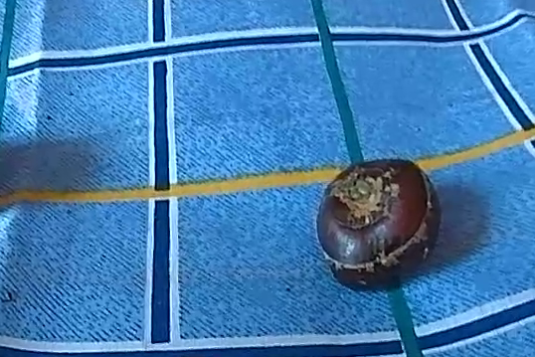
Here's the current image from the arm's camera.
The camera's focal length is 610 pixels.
Not the length, the width: how wide is the dark brown fruit at (379,218)? Reply in plain English. 0.041 m wide.
